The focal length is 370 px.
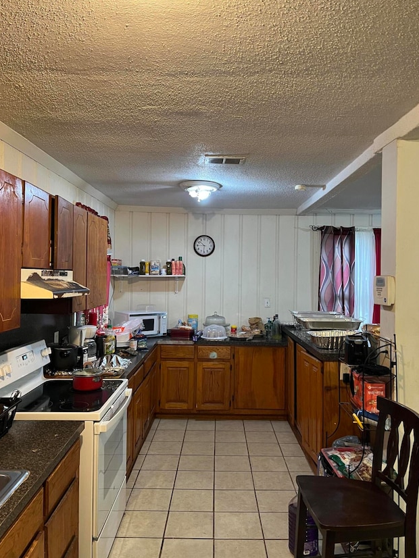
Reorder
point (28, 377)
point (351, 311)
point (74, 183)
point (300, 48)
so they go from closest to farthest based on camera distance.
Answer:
point (300, 48) → point (28, 377) → point (74, 183) → point (351, 311)

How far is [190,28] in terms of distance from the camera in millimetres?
1238

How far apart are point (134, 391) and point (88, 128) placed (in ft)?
6.21

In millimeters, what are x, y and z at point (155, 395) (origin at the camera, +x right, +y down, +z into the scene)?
(-568, 1218, 3871)

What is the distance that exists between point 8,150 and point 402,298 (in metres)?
2.38

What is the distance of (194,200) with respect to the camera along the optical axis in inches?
162

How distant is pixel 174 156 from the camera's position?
2.60 meters

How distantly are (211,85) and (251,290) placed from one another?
316 centimetres

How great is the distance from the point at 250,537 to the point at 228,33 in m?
2.58

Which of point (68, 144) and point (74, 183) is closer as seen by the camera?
point (68, 144)

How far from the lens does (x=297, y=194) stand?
12.1ft

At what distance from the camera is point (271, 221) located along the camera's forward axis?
14.9ft

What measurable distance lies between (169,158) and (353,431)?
2371 mm

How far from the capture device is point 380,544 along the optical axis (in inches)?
74.3

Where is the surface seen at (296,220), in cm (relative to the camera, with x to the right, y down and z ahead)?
(106, -71, 454)

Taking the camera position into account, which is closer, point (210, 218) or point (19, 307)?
point (19, 307)

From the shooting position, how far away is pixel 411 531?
151 cm

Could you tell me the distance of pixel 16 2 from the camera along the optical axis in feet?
3.73

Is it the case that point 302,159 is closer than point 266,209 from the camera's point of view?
Yes

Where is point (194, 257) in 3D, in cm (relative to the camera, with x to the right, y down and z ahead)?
(-18, -26, 456)

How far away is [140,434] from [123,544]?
1014 millimetres

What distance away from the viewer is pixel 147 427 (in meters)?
3.50

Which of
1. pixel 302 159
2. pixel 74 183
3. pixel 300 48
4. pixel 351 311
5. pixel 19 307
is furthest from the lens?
pixel 351 311
